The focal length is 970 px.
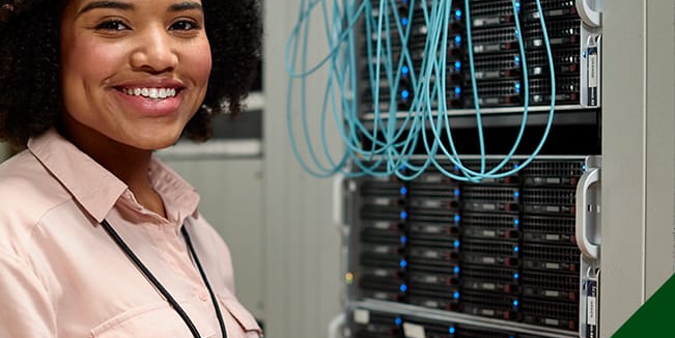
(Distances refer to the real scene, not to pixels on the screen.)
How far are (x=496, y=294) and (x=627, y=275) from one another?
31 cm

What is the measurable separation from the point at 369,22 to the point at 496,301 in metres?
0.62

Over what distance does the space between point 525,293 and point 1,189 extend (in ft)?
3.06

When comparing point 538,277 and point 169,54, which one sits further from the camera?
point 538,277

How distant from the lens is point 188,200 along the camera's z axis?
155 centimetres

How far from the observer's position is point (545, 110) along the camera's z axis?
169 cm

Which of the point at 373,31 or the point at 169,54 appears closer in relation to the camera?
the point at 169,54

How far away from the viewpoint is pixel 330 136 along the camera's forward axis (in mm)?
2152

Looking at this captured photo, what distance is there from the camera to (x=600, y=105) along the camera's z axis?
5.23ft

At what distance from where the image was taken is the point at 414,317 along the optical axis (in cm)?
197

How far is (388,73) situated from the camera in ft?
6.39

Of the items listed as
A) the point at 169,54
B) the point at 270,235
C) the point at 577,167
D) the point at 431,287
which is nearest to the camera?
the point at 169,54

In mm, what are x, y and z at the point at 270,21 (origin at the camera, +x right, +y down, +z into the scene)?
(-162, -356, 2337)

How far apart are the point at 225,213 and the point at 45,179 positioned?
46.9 inches

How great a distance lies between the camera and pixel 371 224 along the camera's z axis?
2.08 meters

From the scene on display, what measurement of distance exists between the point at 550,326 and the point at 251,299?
0.91 m

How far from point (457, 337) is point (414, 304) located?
14cm

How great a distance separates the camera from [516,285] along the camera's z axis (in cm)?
176

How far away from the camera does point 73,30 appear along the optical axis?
1358 millimetres

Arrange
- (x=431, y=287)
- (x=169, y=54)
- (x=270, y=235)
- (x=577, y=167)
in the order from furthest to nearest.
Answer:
1. (x=270, y=235)
2. (x=431, y=287)
3. (x=577, y=167)
4. (x=169, y=54)

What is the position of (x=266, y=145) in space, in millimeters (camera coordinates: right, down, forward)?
(-170, -56, 2350)

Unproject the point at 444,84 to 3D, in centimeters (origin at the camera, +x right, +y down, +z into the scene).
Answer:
(20, -16, 183)
